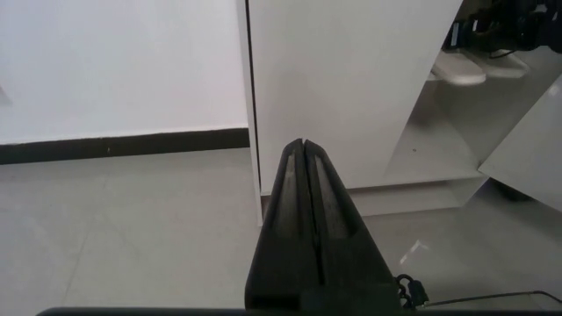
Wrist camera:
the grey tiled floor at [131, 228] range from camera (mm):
715
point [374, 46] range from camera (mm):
378
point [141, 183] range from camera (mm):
793
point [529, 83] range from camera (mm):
532
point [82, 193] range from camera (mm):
771
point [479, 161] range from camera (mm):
667
